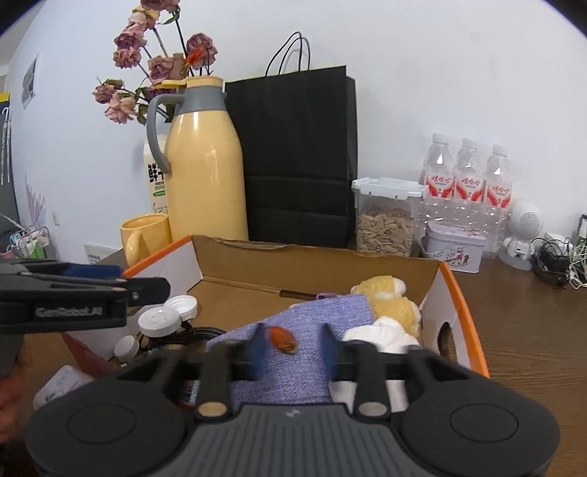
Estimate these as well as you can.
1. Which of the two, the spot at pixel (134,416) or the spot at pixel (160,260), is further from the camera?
spot at pixel (160,260)
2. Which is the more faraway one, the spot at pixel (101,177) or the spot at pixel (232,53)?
spot at pixel (101,177)
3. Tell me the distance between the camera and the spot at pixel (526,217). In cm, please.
37.4
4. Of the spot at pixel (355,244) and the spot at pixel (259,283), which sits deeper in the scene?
spot at pixel (355,244)
